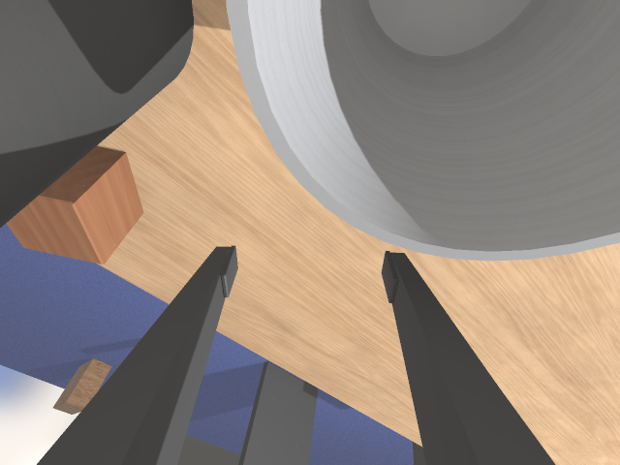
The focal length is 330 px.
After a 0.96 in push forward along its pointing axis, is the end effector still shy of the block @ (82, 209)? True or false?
True.

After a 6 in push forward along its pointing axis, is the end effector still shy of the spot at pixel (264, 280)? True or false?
False.

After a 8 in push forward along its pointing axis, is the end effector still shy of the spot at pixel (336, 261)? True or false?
False.

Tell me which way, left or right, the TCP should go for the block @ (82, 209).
left

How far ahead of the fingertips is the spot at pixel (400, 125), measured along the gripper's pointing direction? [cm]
0.8

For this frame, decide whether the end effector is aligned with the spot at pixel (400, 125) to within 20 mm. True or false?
False.

